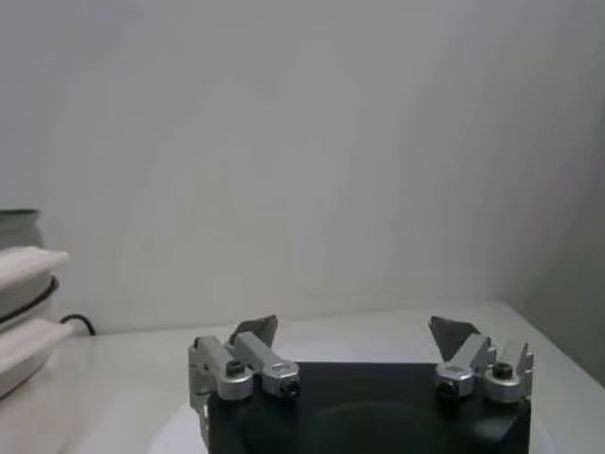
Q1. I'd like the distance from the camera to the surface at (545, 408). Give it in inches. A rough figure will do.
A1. 14 inches

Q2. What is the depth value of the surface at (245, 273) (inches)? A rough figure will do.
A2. 25 inches

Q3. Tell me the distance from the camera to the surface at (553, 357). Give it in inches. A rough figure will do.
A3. 17 inches

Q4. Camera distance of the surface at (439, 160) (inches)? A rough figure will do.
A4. 23 inches

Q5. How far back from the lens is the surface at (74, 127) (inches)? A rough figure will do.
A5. 24 inches

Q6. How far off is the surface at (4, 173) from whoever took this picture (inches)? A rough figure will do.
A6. 25 inches

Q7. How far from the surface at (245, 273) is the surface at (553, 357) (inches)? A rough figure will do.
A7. 17 inches

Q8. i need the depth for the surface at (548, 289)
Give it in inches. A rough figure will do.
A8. 24 inches

